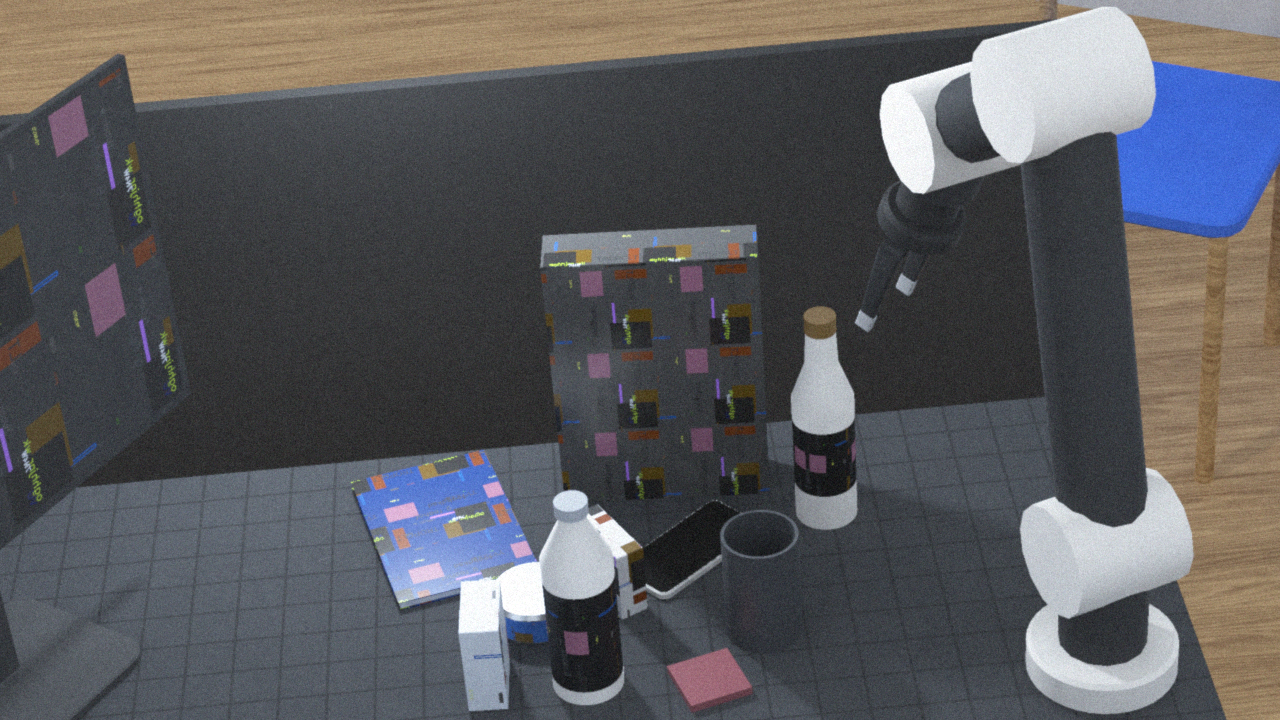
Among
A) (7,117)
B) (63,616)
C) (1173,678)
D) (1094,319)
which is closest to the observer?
(1094,319)

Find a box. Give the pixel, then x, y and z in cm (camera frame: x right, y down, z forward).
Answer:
(657,362), at (1.7, 0.2, 264.9)

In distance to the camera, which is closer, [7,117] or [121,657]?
[121,657]

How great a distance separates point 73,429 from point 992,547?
872 mm

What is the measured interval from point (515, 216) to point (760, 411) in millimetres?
479

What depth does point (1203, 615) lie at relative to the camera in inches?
151.88

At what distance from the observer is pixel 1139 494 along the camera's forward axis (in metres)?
2.37

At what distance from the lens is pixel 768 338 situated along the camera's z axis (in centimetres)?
314.5

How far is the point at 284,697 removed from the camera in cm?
253.7

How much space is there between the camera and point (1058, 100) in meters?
2.19

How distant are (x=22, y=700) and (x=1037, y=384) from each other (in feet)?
4.12

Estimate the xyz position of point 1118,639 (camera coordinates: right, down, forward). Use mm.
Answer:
(421, 246, 2430)

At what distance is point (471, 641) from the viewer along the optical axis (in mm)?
2457

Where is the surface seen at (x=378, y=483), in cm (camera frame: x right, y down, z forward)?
(-26.3, 12.4, 278.0)

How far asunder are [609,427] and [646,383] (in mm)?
64

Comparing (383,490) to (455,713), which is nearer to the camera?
(455,713)

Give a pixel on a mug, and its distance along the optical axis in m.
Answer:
[761,581], 2.494 m

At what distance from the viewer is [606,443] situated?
8.874 feet

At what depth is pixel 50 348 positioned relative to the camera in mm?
2487
